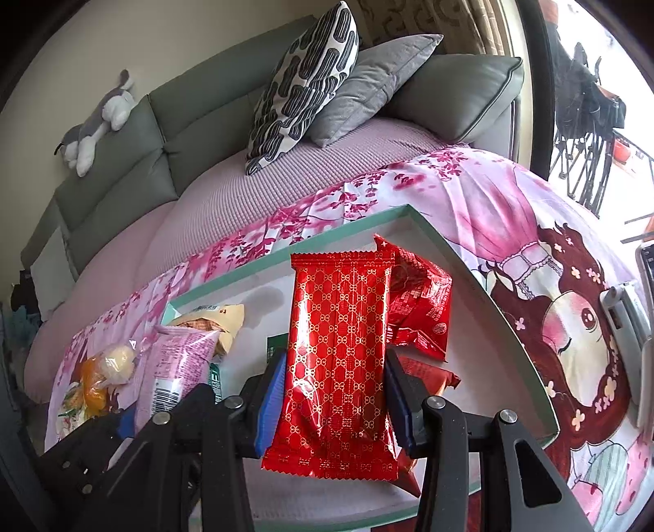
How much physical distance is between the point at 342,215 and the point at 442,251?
0.144 metres

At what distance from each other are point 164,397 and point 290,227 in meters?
0.253

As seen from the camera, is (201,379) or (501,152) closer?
(201,379)

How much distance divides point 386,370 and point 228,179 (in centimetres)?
55.5

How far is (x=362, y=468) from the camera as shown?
0.279 ft

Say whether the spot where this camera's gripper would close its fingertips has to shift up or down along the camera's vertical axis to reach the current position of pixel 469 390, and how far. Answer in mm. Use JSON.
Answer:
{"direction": "down", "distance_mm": 29}

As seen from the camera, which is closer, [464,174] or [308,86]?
[464,174]

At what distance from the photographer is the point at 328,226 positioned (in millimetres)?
294

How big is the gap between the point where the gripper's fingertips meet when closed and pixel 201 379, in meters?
0.090

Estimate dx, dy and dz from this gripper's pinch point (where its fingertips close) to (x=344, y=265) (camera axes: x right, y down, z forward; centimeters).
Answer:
(0.6, -4.9, 0.3)

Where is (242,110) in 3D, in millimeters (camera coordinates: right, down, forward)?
(-320, -636, 692)

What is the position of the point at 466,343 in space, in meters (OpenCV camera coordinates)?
(0.095, 0.038, 0.157)

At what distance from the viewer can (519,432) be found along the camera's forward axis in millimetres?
53

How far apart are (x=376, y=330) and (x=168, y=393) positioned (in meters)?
0.123

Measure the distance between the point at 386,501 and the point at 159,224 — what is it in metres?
0.917

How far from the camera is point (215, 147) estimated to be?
733mm

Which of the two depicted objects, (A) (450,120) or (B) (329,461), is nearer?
(B) (329,461)

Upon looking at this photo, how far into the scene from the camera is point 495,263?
0.192 metres

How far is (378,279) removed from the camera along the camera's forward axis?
12.6 centimetres

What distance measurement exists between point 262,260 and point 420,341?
17.1cm

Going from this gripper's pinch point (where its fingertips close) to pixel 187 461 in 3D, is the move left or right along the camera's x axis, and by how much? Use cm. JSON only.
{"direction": "left", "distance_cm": 4.9}

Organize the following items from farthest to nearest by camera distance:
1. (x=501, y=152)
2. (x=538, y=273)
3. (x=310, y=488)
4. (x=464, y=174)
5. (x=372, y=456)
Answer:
(x=501, y=152) → (x=464, y=174) → (x=538, y=273) → (x=310, y=488) → (x=372, y=456)

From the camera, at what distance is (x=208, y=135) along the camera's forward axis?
71.3 centimetres

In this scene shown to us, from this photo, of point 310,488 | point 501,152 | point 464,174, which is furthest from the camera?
point 501,152

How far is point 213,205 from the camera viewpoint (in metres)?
0.447

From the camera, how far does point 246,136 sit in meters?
0.730

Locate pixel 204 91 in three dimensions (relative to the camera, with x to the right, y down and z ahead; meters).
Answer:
(-0.488, -0.758, 0.652)
